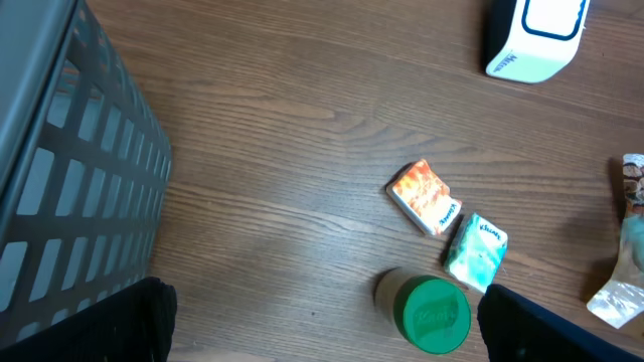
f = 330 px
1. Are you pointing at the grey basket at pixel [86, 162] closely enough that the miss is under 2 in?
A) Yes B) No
B
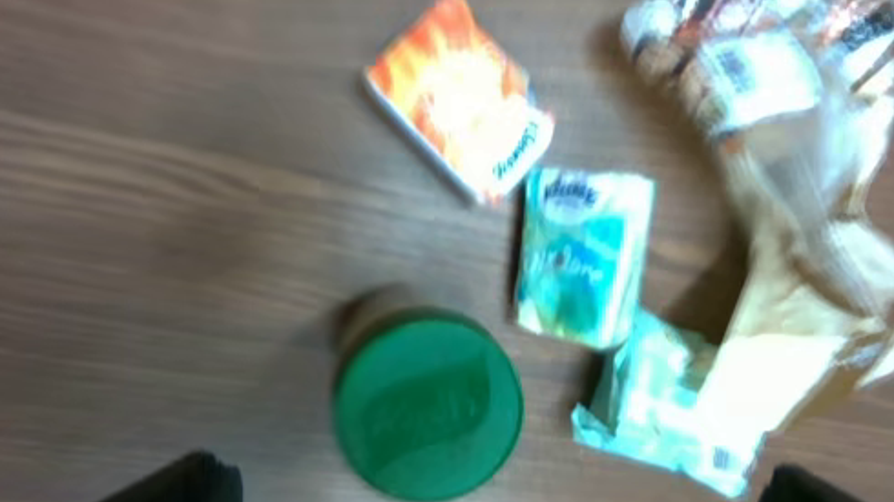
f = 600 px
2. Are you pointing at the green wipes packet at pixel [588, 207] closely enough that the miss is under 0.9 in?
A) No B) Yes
A
